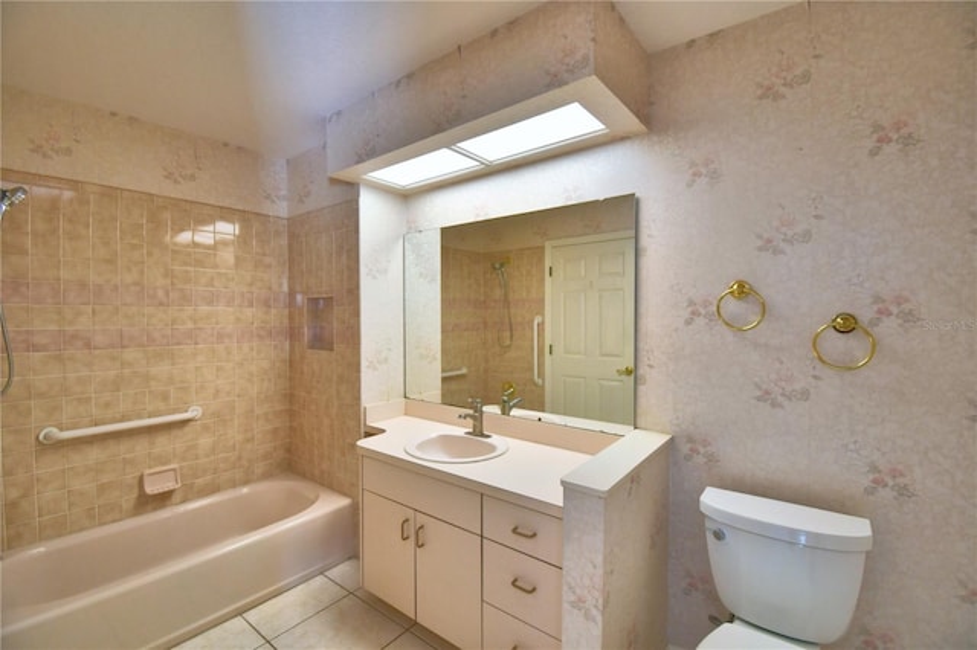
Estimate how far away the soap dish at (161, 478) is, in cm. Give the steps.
Opposite edges: (141, 485), (180, 475)
Physical size: about 21.3 cm
Apparent size = sqrt((180 - 141)^2 + (485 - 475)^2) = 40 px
Focal length: about 400 px
Distance = focal length * physical size / apparent size = 400 * 21.3 / 40 = 213.0 cm
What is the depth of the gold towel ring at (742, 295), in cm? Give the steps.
Opposite edges: (724, 290), (758, 326)
Physical size: about 17.5 cm
Apparent size = sqrt((758 - 724)^2 + (326 - 290)^2) = 50 px
Distance = focal length * physical size / apparent size = 400 * 17.5 / 50 = 140.0 cm
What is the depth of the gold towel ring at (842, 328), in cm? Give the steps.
Opposite edges: (810, 341), (877, 341)
Physical size: about 20.4 cm
Apparent size = 877 - 810 = 67 px
Distance = focal length * physical size / apparent size = 400 * 20.4 / 67 = 121.8 cm
